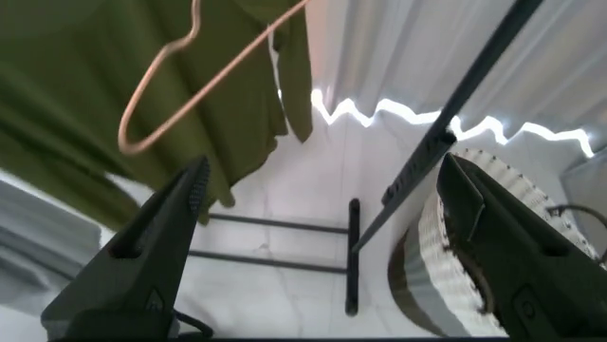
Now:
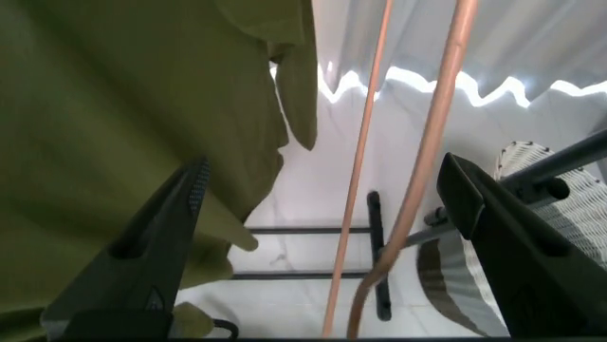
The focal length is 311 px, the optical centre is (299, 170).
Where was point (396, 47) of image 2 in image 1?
[386, 77]
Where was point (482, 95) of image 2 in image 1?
[463, 129]
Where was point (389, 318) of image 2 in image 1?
[355, 313]
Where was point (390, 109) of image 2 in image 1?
[380, 133]
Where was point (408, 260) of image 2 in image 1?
[378, 262]
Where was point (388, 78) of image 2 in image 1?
[380, 108]
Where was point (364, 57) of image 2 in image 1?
[359, 87]
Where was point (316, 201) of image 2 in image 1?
[302, 202]
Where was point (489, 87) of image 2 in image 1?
[470, 123]
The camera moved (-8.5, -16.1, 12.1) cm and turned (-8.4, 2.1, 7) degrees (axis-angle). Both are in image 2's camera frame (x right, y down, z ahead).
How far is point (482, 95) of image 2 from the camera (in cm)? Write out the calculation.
Match in image 1: (463, 129)
Lens distortion: small
With the camera's turn undone = (463, 129) rotated by (8.4, -2.1, -7) degrees = (445, 63)
Disparity in x = 445 − 482 = -37 px
Pixels from centre = 445 − 299 = 146 px
Depth = (focal length × move right − pixels from centre × move ahead) / disparity = (311 × (-8.5) − 146 × 12.1) / (-37) = (-2643.5 − 1766.6) / (-37) = -4410.1 / (-37) = 119.2 cm
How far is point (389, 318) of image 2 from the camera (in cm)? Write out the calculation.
Match in image 1: (355, 313)
Lens distortion: small
With the camera's turn undone = (355, 313) rotated by (8.4, -2.1, -7) degrees = (354, 254)
Disparity in y = 254 − 318 = -64 px
Pixels from centre = 254 − 170 = 84 px
Depth = (focal length × move down − pixels from centre × move ahead) / disparity = (311 × (-16.1) − 84 × 12.1) / (-64) = (-5007.1 − 1016.4) / (-64) = -6023.5 / (-64) = 94.1 cm
